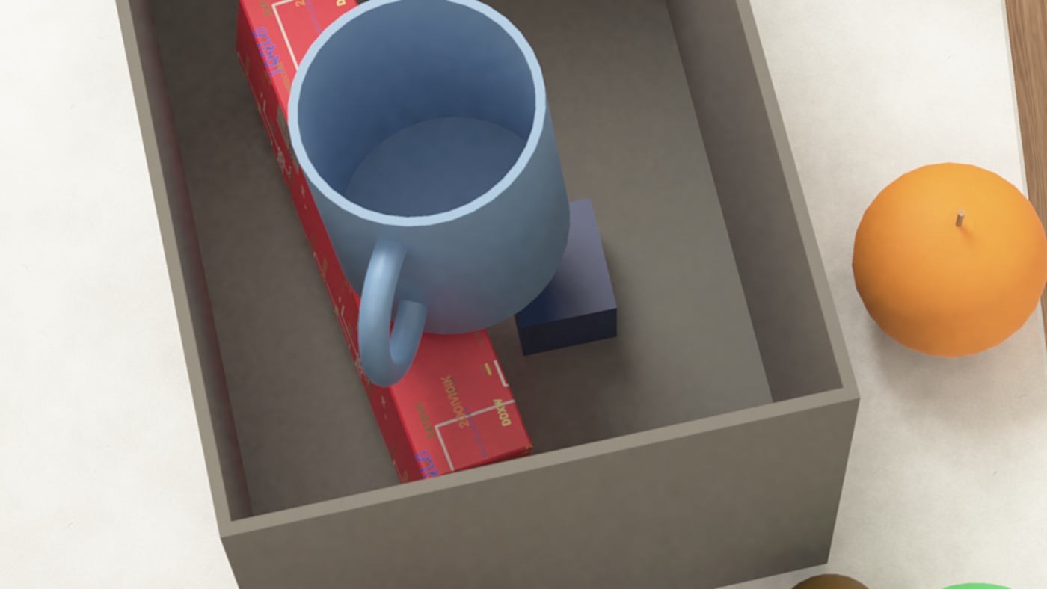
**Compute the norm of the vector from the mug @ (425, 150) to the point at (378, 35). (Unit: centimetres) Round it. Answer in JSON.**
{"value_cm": 7}

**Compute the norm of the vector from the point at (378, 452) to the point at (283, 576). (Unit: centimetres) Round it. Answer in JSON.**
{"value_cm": 14}

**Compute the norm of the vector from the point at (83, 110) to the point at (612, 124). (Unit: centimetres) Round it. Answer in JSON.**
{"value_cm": 20}

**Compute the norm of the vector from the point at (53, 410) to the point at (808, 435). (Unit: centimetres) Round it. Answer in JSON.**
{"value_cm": 31}

